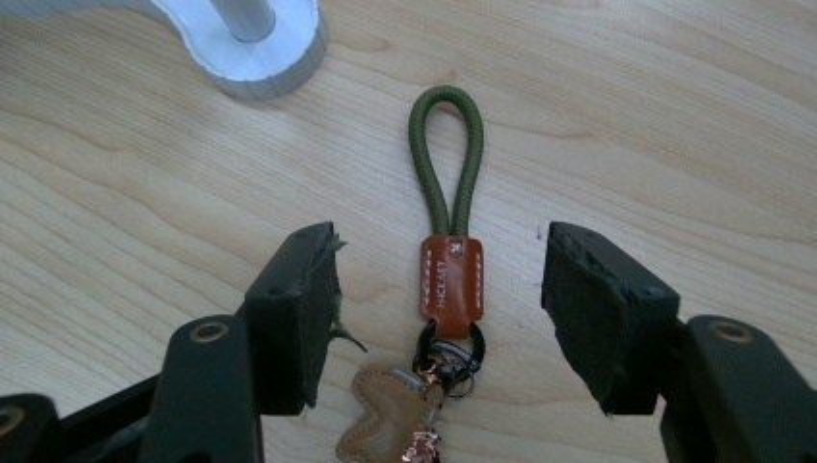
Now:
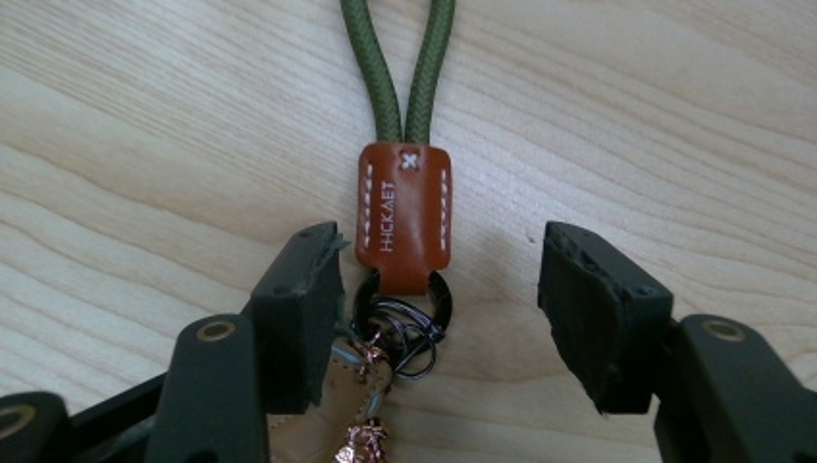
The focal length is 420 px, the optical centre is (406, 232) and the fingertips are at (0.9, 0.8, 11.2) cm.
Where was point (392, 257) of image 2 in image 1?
[444, 311]
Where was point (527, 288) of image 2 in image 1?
[537, 335]
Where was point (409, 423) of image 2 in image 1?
[454, 434]
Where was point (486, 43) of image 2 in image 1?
[504, 167]
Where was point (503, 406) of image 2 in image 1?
[524, 423]
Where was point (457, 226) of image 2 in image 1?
[488, 291]
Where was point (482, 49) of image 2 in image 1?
[502, 171]
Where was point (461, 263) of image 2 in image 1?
[491, 317]
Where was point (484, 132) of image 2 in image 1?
[504, 226]
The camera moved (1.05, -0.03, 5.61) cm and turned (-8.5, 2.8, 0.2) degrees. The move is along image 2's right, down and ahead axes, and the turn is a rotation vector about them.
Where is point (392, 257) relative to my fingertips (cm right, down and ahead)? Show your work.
In image 1: (444, 311)
Lens distortion: small
With the camera's turn undone = (444, 311) rotated by (8.5, -2.8, -0.2) degrees = (423, 248)
Shift in x = 423 - 392 = 31 px
Pixels from centre = 423 - 406 = 17 px
Depth = (focal length · move right - pixels from centre · move ahead) / shift = (420 · 1.05 - 17 · 5.61) / 31 = (441 - 95.37) / 31 = 345.63 / 31 = 11.1 cm
Right of the camera = (x - centre x) · depth / focal length = (392 - 406) · 11.1 / 420 = -0.4 cm
Down from the camera = (y - centre y) · depth / focal length = (257 - 232) · 11.1 / 420 = 0.7 cm
From the fingertips = (right, down, depth) - fingertips = (-0.4, 0.7, 11.1) - (0.9, 0.8, 11.2) = (-1.3, -0.1, -0.1) cm
If I closed now, would that point be between the fingertips? yes
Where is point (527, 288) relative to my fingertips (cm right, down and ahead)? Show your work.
In image 1: (537, 335)
Lens distortion: small
With the camera's turn undone = (537, 335) rotated by (8.5, -2.8, -0.2) degrees = (512, 269)
Shift in y = 269 - 288 = -19 px
Pixels from centre = 269 - 232 = 37 px
Depth = (focal length · move down - pixels from centre · move ahead) / shift = (420 · (-0.03) - 37 · 5.61) / (-19) = (-12.6 - 207.57) / (-19) = -220.17 / (-19) = 11.6 cm
Right of the camera = (x - centre x) · depth / focal length = (527 - 406) · 11.6 / 420 = 3.3 cm
Down from the camera = (y - centre y) · depth / focal length = (288 - 232) · 11.6 / 420 = 1.5 cm
From the fingertips = (right, down, depth) - fingertips = (3.3, 1.5, 11.6) - (0.9, 0.8, 11.2) = (2.4, 0.7, 0.4) cm
If I closed now, would that point be between the fingertips? maybe
